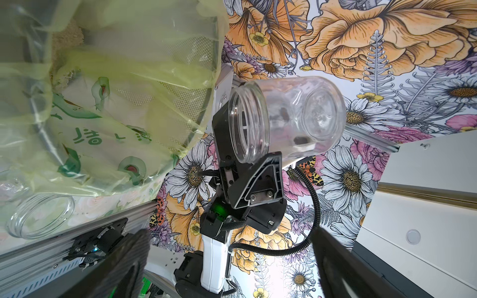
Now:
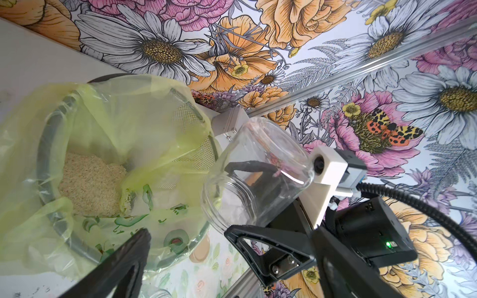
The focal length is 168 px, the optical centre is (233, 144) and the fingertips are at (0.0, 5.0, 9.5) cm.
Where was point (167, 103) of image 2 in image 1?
[198, 24]
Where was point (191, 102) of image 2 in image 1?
[219, 43]
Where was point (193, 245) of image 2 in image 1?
[148, 181]
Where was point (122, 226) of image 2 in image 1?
[60, 109]
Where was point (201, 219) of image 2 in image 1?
[164, 160]
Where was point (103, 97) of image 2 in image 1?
out of view
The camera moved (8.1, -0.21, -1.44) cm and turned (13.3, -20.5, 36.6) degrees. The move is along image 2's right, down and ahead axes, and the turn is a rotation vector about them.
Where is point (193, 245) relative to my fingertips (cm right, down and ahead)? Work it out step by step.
Same point in image 1: (148, 181)
Lens distortion: small
With the camera's turn undone = (148, 181) rotated by (-13.3, 20.5, -36.6) degrees = (257, 245)
Shift in x = 257 - 193 = 64 px
Pixels from centre = 257 - 233 = 24 px
Depth = (focal length * move right - pixels from centre * move ahead) / shift = (168 * 8.1 - 24 * (-1.44)) / 64 = (1360.8 - (-34.56)) / 64 = 1395.36 / 64 = 21.8 cm
Right of the camera ~ -5.2 cm
Down from the camera ~ 12.4 cm
Offset = (right, down, depth) - fingertips = (-5.2, 12.4, 21.8) - (0.0, 5.0, 9.5) = (-5.2, 7.4, 12.3) cm
Between the fingers? no
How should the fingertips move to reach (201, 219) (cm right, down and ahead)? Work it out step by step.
Same point in image 1: (164, 160)
Lens distortion: small
With the camera's turn undone = (164, 160) rotated by (-13.3, 20.5, -36.6) degrees = (257, 217)
Shift in x = 257 - 201 = 56 px
Pixels from centre = 257 - 233 = 24 px
Depth = (focal length * move right - pixels from centre * move ahead) / shift = (168 * 8.1 - 24 * (-1.44)) / 56 = (1360.8 - (-34.56)) / 56 = 1395.36 / 56 = 24.9 cm
Right of the camera ~ -4.7 cm
Down from the camera ~ 10.5 cm
Offset = (right, down, depth) - fingertips = (-4.7, 10.5, 24.9) - (0.0, 5.0, 9.5) = (-4.7, 5.5, 15.4) cm
Between the fingers? no
